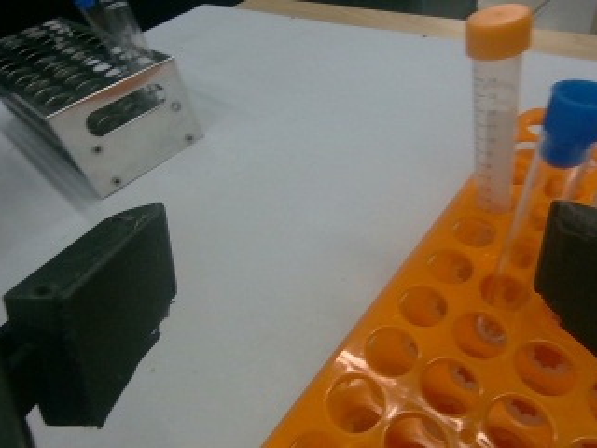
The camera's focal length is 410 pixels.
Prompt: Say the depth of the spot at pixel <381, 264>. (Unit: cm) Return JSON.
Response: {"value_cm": 23.1}

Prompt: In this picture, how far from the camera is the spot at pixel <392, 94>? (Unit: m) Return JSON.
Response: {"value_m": 0.361}

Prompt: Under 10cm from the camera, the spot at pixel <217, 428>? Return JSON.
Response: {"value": false}

